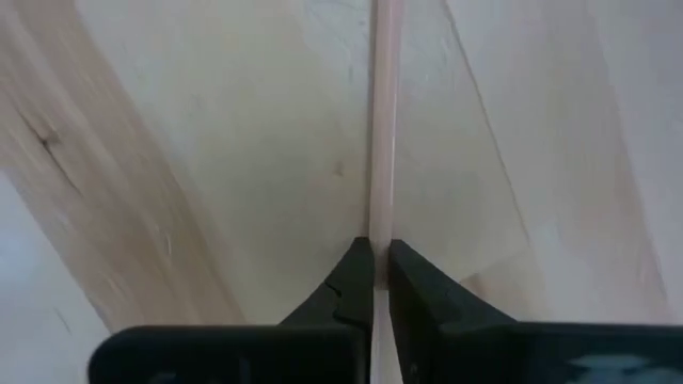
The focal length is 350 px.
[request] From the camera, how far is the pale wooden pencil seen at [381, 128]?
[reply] 9.0 cm
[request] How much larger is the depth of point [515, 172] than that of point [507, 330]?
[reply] 6.2 cm
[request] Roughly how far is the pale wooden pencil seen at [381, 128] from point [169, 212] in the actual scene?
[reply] 5.8 cm
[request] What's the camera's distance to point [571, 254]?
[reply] 10.9 cm
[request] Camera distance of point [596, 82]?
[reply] 9.9 cm
